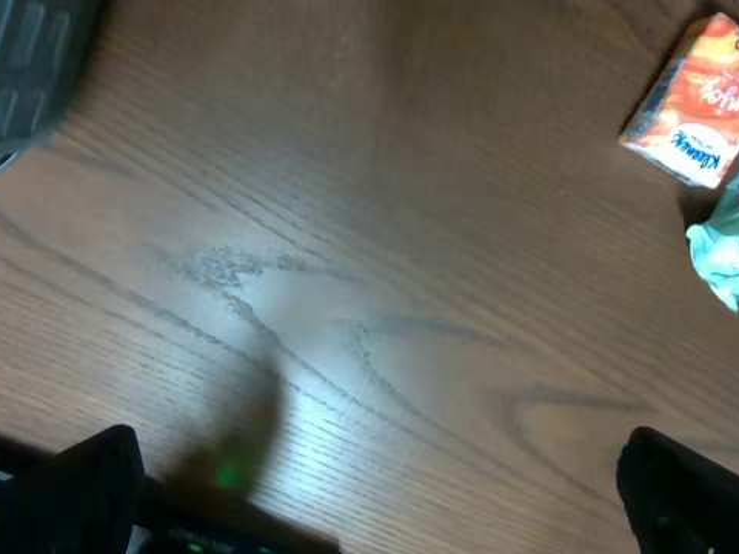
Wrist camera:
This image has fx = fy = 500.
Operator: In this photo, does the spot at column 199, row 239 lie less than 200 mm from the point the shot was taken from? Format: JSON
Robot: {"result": false}
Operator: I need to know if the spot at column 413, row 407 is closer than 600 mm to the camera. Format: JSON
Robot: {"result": true}
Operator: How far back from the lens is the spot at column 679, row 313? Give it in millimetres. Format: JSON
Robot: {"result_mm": 317}
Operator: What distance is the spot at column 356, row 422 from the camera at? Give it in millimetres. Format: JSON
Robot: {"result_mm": 337}
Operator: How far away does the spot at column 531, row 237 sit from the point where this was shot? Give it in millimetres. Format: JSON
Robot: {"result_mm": 302}
